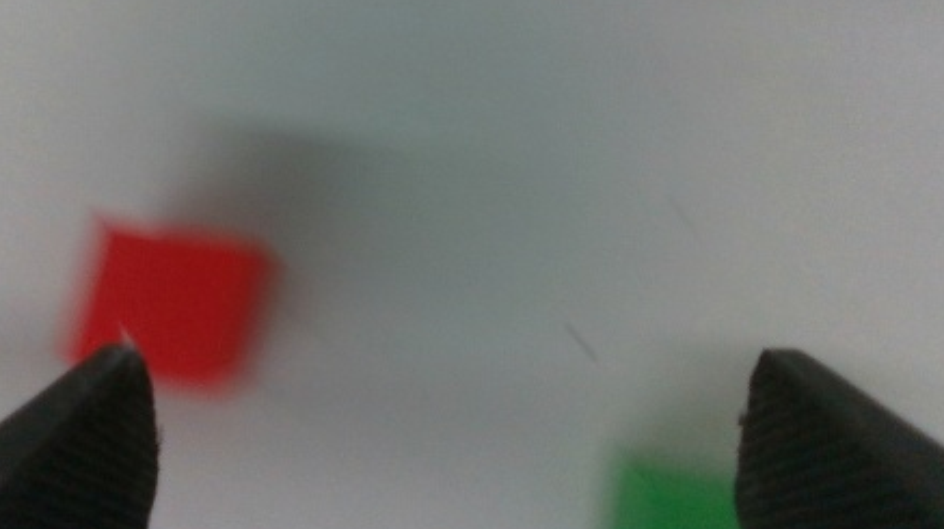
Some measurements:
**Question:** Distance of the blurred red cube near (171, 299) from the gripper fingertips? Reply in plain English.
**Answer:** The fingertips are 189 mm from the blurred red cube near (171, 299).

